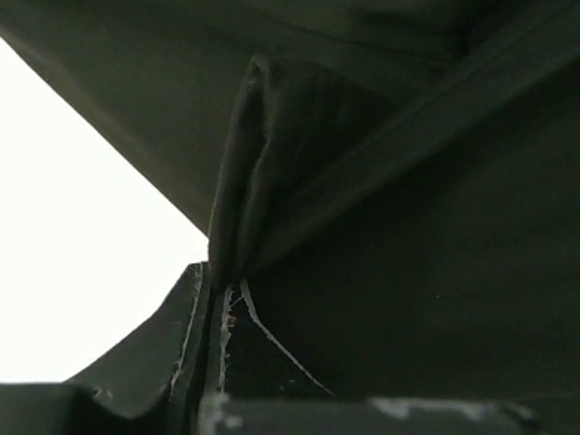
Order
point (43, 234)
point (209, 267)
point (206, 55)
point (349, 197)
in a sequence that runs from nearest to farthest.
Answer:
point (209, 267) → point (349, 197) → point (206, 55) → point (43, 234)

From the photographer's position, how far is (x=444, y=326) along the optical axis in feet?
0.568

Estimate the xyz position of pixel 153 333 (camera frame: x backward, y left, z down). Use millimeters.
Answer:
(-96, 23, 20)

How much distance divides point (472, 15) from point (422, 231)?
0.061 m

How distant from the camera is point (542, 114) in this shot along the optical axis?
163 mm

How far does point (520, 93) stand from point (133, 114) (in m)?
0.129

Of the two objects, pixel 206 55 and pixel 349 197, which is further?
pixel 206 55

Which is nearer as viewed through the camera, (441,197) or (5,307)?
(441,197)

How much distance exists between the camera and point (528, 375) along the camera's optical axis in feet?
0.554

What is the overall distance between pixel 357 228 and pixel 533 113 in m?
0.057

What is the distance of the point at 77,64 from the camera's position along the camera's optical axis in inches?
8.59

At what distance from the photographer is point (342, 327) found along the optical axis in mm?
178

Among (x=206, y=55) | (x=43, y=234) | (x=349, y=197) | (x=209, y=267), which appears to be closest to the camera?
(x=209, y=267)

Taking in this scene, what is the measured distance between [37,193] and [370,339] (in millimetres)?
180

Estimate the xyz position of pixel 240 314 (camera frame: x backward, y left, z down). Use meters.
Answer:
(-0.107, 0.009, 0.018)

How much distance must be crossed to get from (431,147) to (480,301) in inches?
1.81

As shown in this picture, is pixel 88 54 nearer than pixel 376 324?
No

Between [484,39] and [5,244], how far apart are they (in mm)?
243

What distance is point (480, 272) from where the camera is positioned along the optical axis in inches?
6.69

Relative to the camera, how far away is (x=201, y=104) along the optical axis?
19.9 centimetres

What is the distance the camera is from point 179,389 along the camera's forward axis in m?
0.073

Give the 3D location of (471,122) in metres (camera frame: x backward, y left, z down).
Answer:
(-0.162, -0.049, -0.026)

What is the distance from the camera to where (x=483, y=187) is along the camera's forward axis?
0.554ft
